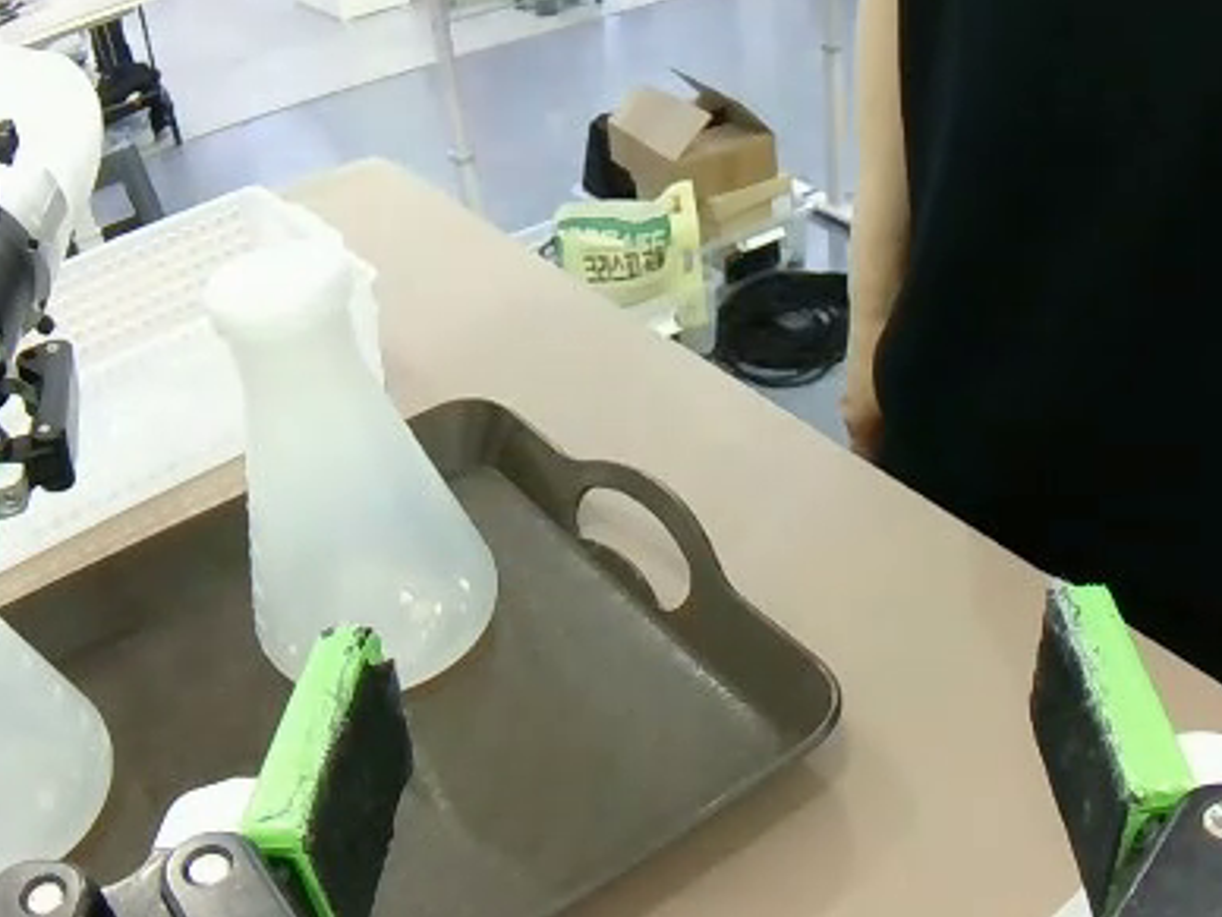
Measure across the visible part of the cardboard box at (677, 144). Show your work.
Actual size ≈ 29.9 cm
Edges: (622, 164), (755, 117)
Size in the image = √((755 − 622)² + (164 − 117)²) = 141 px
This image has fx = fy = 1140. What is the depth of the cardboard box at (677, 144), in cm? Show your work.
Depth = focal length × actual size / size in the image = 1140 × 29.9 / 141 = 241.7 cm
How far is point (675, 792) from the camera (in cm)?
38.9
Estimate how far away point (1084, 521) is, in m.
0.51
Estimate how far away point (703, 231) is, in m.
2.27
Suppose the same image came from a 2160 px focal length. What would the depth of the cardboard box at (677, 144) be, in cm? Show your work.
Depth = focal length × actual size / size in the image = 2160 × 29.9 / 141 = 458.0 cm
